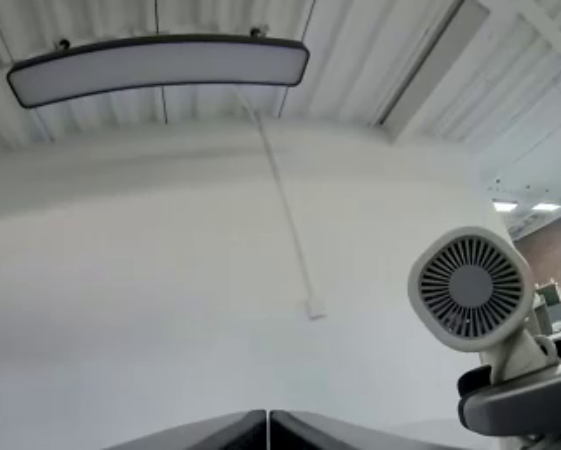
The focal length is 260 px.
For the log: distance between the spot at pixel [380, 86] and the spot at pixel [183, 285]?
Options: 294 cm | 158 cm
158 cm

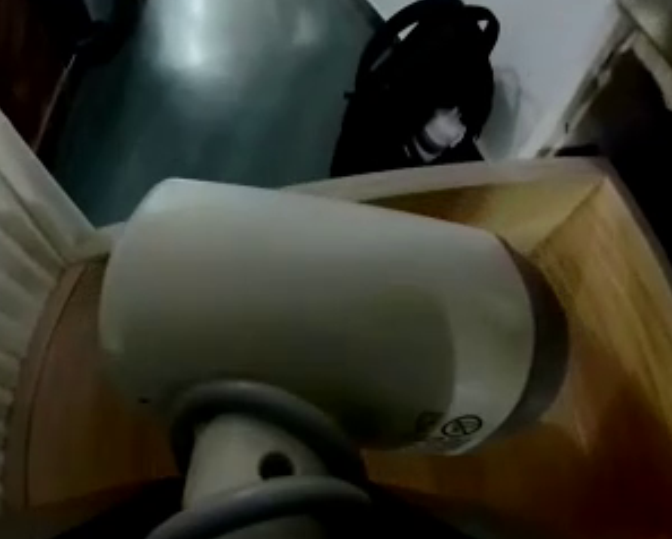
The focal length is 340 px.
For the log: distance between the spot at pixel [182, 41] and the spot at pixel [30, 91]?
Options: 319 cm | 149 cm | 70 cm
70 cm

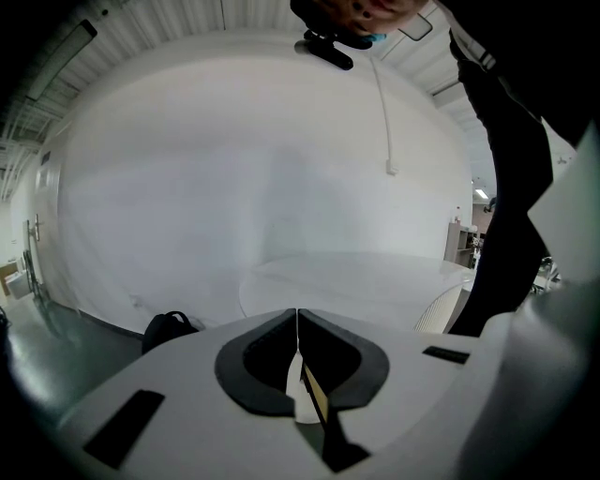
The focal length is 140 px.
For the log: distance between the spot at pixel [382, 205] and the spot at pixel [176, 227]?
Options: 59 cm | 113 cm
113 cm

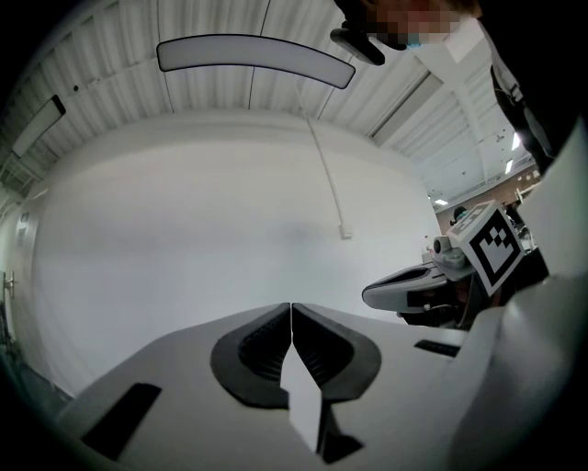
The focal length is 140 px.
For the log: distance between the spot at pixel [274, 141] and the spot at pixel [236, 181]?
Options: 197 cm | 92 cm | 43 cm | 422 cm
43 cm

